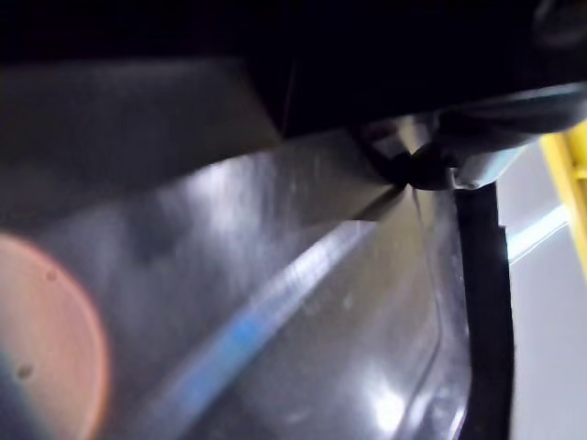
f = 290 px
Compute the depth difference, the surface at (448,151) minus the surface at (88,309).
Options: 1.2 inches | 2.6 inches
1.2 inches
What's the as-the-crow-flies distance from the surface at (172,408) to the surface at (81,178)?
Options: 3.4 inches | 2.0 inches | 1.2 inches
2.0 inches
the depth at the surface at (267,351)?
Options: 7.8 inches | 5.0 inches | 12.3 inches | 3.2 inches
3.2 inches
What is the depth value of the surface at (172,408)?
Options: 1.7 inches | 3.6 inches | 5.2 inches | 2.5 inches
2.5 inches
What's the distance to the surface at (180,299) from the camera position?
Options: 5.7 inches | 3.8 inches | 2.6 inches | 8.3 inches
2.6 inches
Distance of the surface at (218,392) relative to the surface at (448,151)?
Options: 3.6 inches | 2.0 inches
3.6 inches
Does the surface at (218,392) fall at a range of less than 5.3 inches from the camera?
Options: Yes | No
Yes
